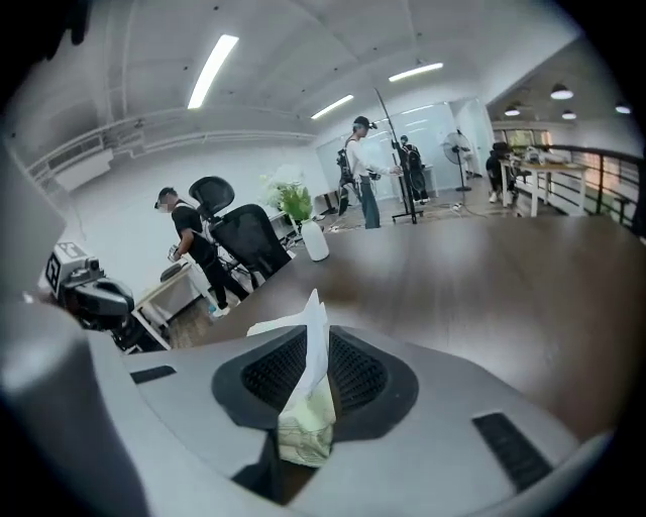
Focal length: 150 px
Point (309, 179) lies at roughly 4.658 metres from the camera.
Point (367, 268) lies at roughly 0.337 metres from the camera.
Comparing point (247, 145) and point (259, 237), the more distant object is point (247, 145).
